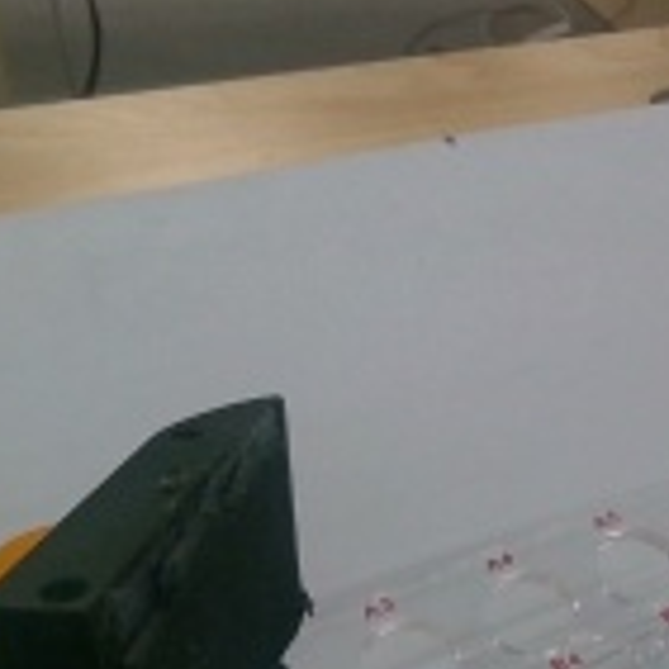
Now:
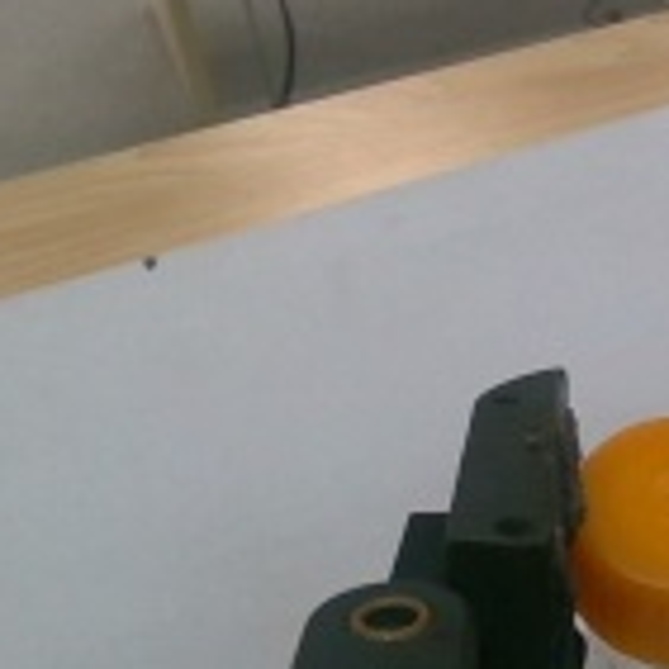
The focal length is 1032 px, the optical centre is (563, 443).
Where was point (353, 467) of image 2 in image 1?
[83, 449]
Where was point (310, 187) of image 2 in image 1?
[76, 182]
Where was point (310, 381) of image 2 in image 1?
[49, 366]
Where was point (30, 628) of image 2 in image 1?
out of view
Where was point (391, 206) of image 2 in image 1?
[152, 206]
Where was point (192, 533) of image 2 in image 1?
out of view
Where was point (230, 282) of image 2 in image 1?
out of view
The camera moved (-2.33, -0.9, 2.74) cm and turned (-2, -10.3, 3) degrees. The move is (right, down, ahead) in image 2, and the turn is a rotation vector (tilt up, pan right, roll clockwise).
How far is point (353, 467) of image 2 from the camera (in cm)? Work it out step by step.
Same point in image 1: (83, 449)
Lens distortion: small
With the camera's turn undone = (83, 449) rotated by (2, 10.3, -3) degrees = (293, 433)
Shift in x = 293 - 353 = -60 px
Pixels from centre = 293 - 563 = -270 px
Depth = (focal length * move right - pixels from centre * move ahead) / shift = (1032 * (-2.33) - (-270) * 2.74) / (-60) = (-2404.56 - (-739.8)) / (-60) = -1664.76 / (-60) = 27.7 cm
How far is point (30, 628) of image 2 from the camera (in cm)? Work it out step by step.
Same point in image 1: out of view, so can't triangulate
Depth by eye: about 23.7 cm
